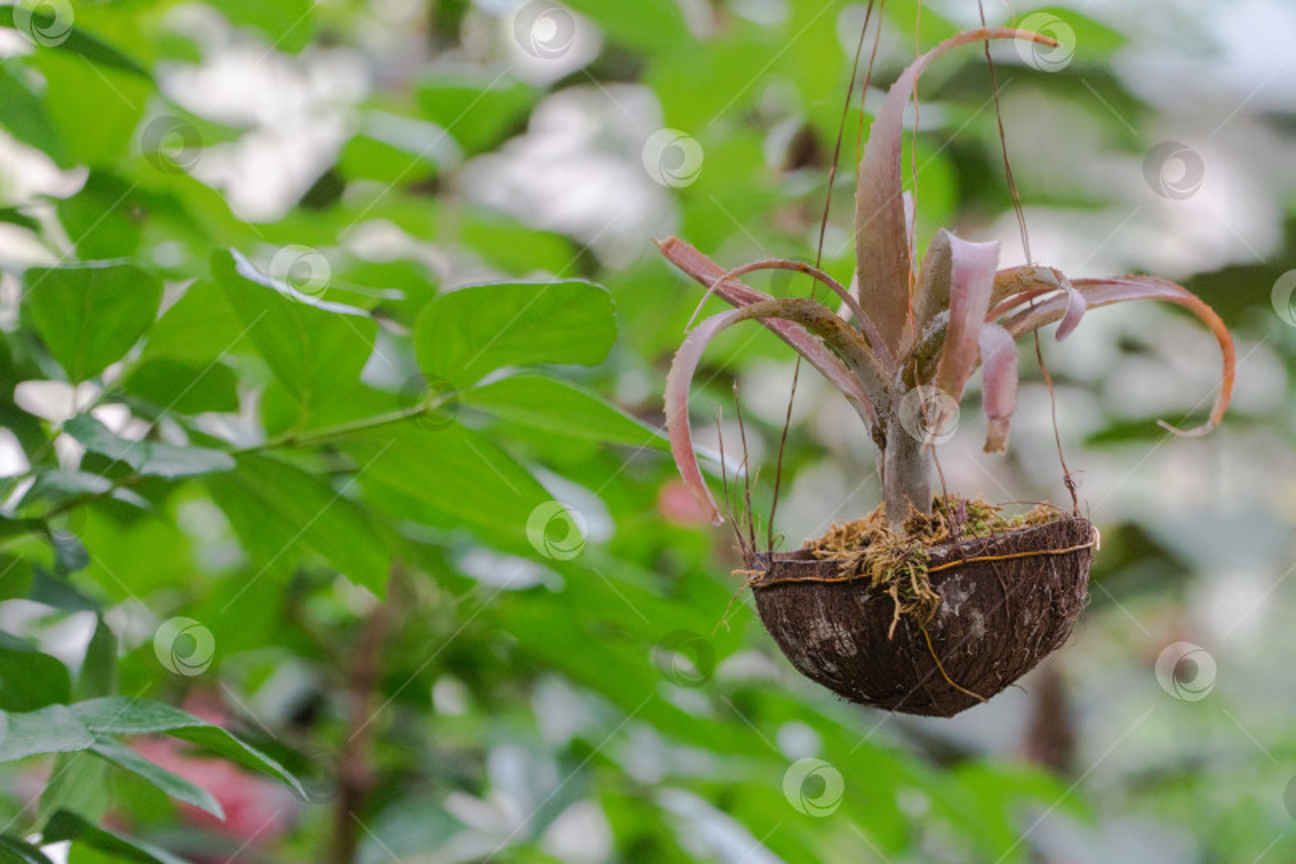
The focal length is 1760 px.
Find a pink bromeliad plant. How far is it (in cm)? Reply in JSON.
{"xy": [909, 317], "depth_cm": 61.1}
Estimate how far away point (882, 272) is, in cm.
61.2
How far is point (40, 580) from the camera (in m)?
0.80
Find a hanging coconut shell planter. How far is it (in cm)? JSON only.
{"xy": [904, 388], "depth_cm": 60.5}
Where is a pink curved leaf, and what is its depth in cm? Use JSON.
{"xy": [890, 197], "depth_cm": 60.8}
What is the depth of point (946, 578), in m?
0.59
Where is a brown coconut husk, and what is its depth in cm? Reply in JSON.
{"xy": [928, 604], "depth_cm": 58.9}
